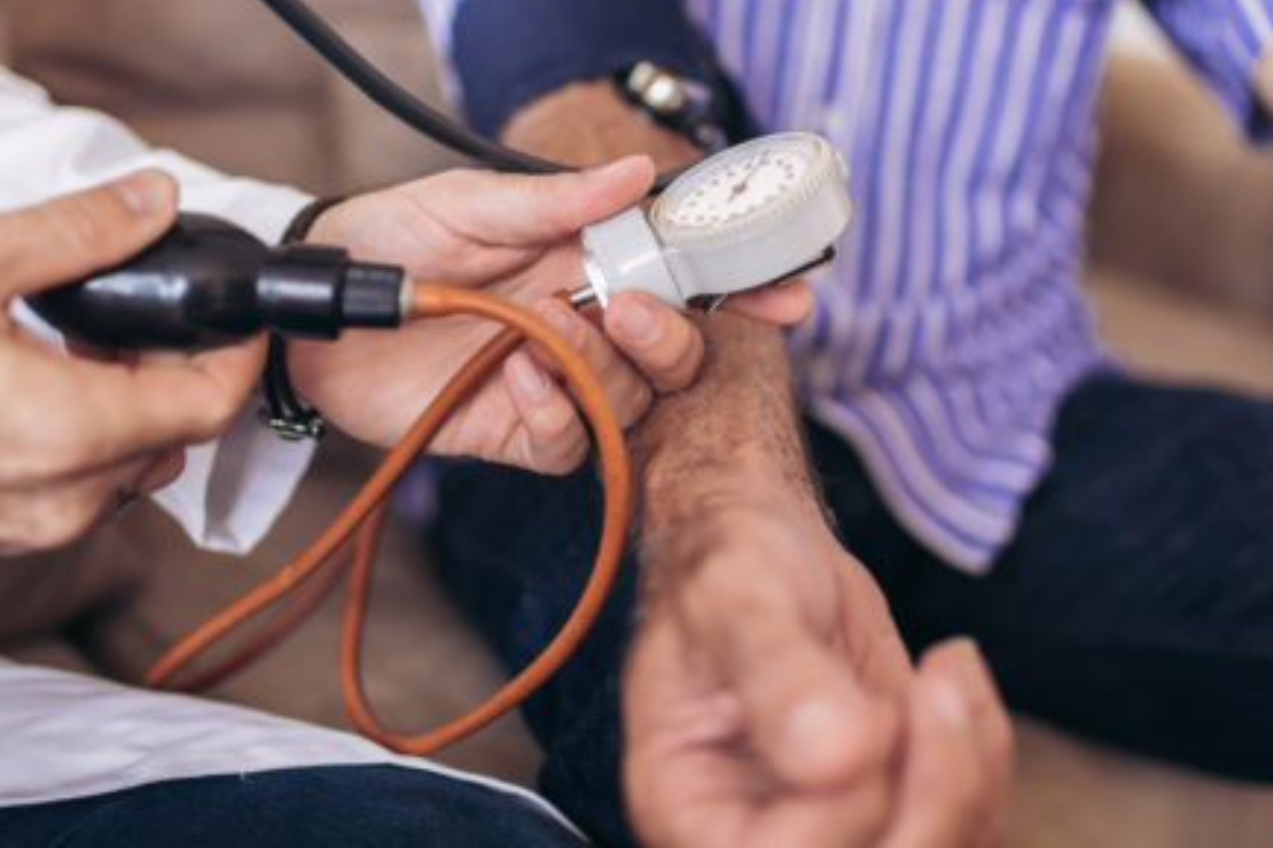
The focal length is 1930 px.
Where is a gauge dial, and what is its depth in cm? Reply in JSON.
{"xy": [725, 224], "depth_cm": 74.4}
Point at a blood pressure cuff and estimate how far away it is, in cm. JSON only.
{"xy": [579, 33], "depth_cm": 100.4}
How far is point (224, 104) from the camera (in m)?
1.391
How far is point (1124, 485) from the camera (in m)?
1.160
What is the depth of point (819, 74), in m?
1.210
